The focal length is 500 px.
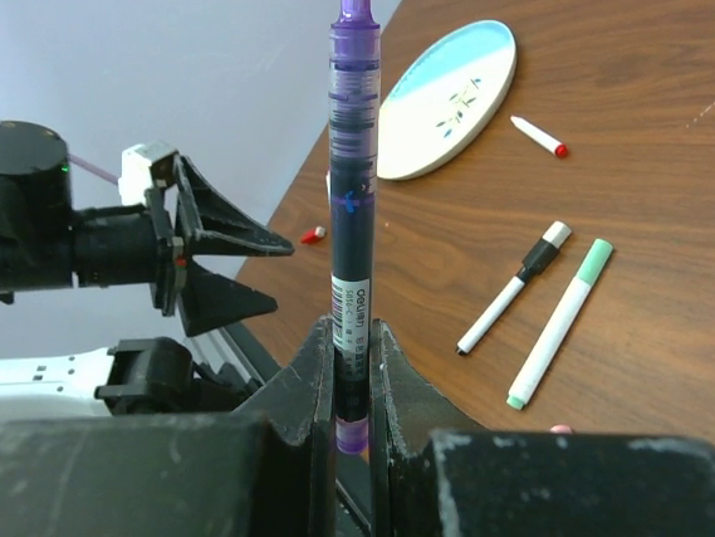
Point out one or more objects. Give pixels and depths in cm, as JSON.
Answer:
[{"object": "purple pen", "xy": [351, 190], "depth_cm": 10.0}]

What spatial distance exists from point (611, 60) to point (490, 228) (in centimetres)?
16.6

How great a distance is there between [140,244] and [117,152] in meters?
0.396

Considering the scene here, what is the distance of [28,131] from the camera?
1.019ft

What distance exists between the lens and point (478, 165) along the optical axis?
46.4 cm

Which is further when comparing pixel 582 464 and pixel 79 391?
pixel 79 391

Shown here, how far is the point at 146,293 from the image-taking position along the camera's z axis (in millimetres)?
757

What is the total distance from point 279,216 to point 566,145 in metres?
0.471

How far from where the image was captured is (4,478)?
3.2 centimetres

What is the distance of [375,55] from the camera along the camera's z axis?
9.0 centimetres

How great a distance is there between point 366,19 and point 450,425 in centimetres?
7.0

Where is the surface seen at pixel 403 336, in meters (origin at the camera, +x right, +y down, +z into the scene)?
(0.040, 0.059, 0.431)

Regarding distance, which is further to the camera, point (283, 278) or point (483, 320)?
point (283, 278)

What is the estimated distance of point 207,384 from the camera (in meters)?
0.522

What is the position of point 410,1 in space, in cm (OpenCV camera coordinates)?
(8.3, -42.2, 78.1)

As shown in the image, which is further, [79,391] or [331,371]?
[79,391]

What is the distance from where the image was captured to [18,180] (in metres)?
0.289

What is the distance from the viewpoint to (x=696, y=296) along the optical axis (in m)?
0.269
